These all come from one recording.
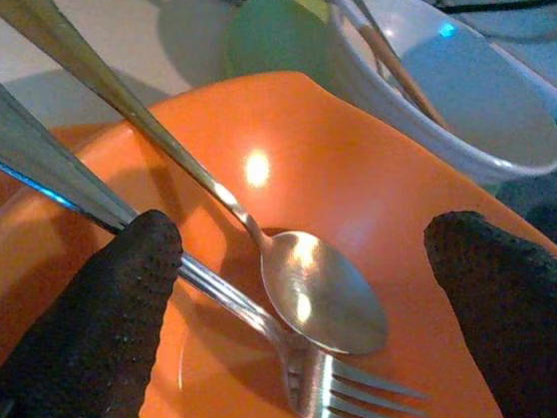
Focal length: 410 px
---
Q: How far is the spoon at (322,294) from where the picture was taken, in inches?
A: 5.9
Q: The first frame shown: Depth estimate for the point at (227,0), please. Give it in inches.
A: 11.8
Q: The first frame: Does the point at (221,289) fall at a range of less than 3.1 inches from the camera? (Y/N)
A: N
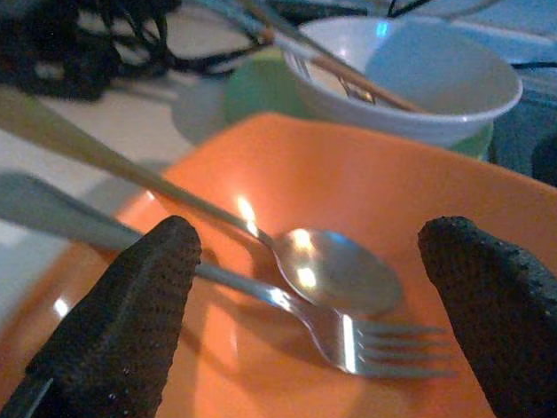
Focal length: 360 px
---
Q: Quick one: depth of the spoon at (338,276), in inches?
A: 6.3
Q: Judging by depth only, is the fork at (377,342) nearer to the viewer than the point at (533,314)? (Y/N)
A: N
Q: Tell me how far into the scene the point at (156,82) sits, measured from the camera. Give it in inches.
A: 13.0
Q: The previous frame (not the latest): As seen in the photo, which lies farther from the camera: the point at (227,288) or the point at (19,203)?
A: point at (227,288)
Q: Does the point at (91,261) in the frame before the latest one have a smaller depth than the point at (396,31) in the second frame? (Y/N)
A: Y
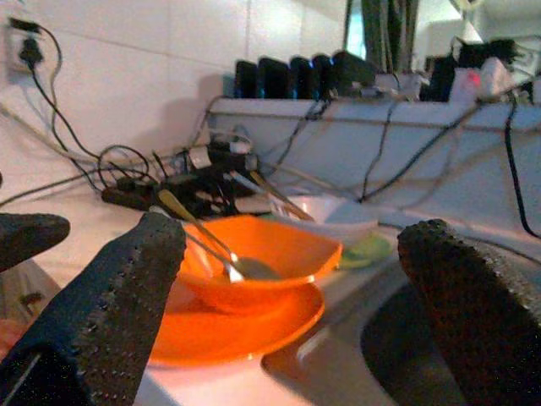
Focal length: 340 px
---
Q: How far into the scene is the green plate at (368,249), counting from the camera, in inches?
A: 19.0
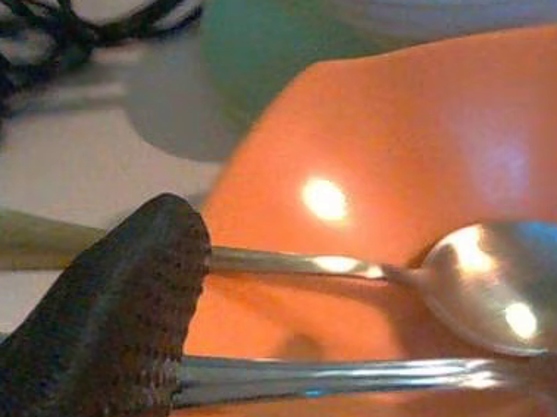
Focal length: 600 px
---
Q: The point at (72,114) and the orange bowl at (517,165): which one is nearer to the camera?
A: orange bowl at (517,165)
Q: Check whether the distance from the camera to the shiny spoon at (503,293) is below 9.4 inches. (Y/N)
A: Y
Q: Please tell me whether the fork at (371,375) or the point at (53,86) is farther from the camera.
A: point at (53,86)
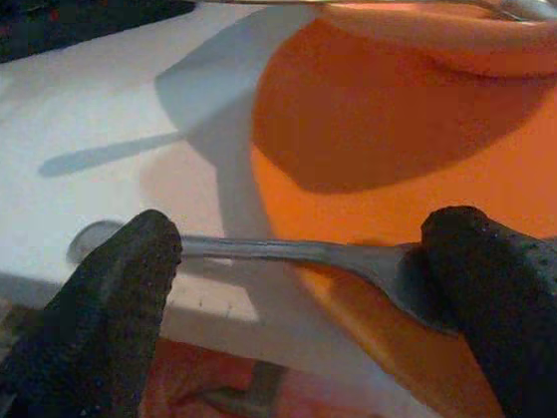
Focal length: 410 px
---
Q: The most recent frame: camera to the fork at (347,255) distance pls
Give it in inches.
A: 4.3
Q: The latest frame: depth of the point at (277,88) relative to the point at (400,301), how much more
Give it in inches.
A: 2.8
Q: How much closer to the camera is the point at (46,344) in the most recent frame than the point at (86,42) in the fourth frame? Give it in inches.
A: 11.2
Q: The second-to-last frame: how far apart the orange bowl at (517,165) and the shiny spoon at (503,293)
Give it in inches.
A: 1.6
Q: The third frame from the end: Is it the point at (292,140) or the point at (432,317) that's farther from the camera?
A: point at (292,140)
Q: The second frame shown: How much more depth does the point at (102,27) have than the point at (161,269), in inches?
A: 11.7
